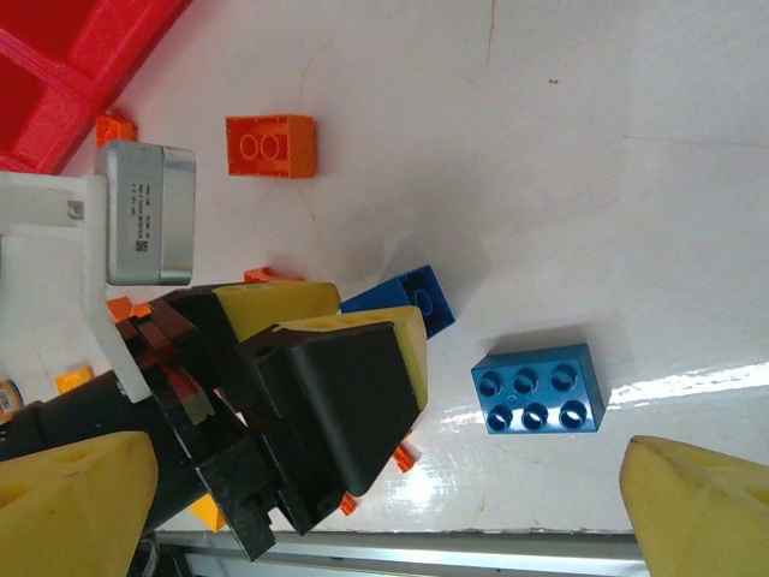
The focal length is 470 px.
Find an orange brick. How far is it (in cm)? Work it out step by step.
Position in the image: (273, 147)
Endpoints: (271, 116), (271, 176)
Span in pixels = 176 − 116 = 60 px
Actual span ≈ 3.1 cm
Distance from the camera = focal length × actual span / span in pixels = 470 × 3.1 / 60 = 24.3 cm
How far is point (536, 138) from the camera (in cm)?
19.3
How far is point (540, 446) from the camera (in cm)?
22.2
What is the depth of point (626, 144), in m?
0.18
